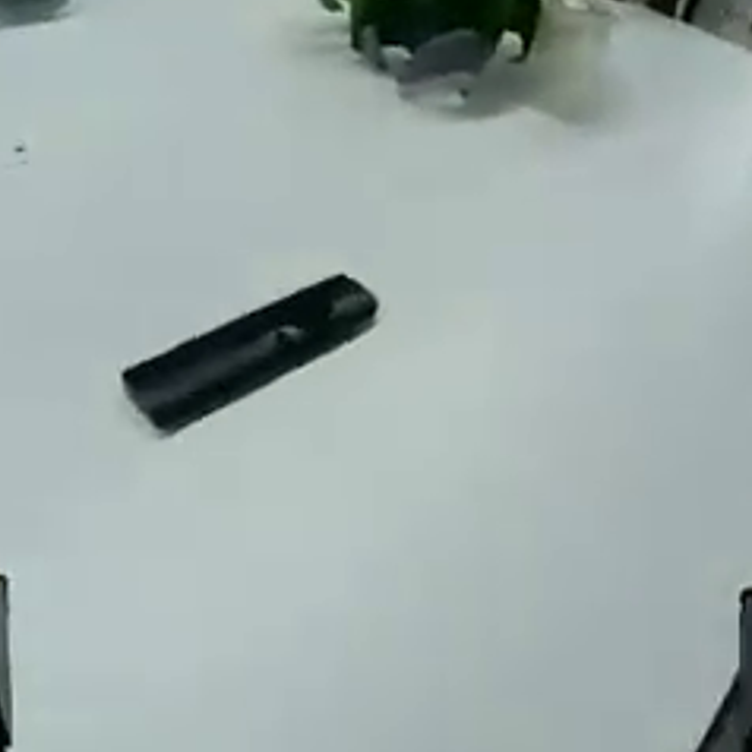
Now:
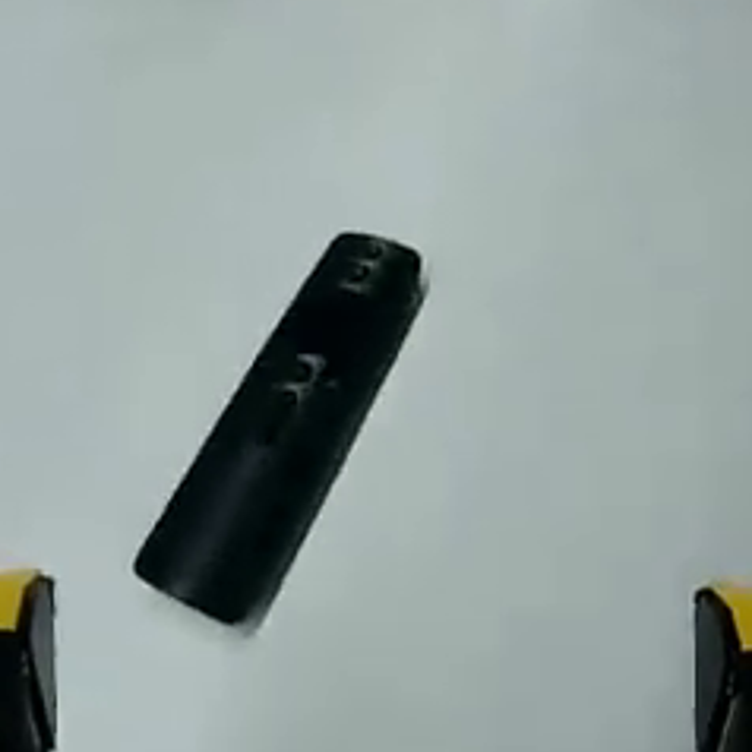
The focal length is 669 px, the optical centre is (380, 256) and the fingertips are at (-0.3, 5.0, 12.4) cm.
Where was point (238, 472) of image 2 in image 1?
[230, 351]
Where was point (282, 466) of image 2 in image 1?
[253, 361]
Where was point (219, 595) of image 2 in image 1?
[169, 412]
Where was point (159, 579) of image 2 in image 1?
[135, 388]
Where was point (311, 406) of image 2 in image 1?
[274, 343]
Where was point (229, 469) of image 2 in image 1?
[225, 347]
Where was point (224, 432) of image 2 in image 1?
[227, 331]
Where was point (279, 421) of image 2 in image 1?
[260, 337]
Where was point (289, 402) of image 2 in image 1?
[269, 332]
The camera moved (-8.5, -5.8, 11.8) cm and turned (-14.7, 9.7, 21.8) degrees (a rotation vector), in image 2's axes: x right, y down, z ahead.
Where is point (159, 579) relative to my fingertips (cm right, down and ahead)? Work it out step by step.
In image 1: (135, 388)
Lens distortion: too large to triangulate
Depth by eye ≈ 17.2 cm
Right of the camera ≈ -6.5 cm
Down from the camera ≈ 9.5 cm
From the fingertips = (right, down, depth) - fingertips = (-6.5, 9.5, 17.2) - (-0.3, 5.0, 12.4) = (-6.2, 4.5, 4.8) cm
Would the fingertips close on that exact spot? no
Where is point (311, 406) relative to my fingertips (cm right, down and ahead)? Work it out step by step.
In image 1: (274, 343)
Lens distortion: small
Without the rotation = (274, 343) rotated by (14.7, -9.7, -21.8) degrees = (166, 231)
Disparity in y = 231 - 406 = -175 px
Pixels from centre = 231 - 256 = -25 px
Depth = (focal length · move down - pixels from centre · move ahead) / disparity = (669 · (-5.8) - (-25) · 11.8) / (-175) = (-3880.2 - (-295)) / (-175) = -3585.2 / (-175) = 20.5 cm
Right of the camera = (x - centre x) · depth / focal length = (311 - 380) · 20.5 / 669 = -2.1 cm
Down from the camera = (y - centre y) · depth / focal length = (406 - 256) · 20.5 / 669 = 4.6 cm
From the fingertips = (right, down, depth) - fingertips = (-2.1, 4.6, 20.5) - (-0.3, 5.0, 12.4) = (-1.8, -0.4, 8.1) cm
Would the fingertips close on that exact spot? no
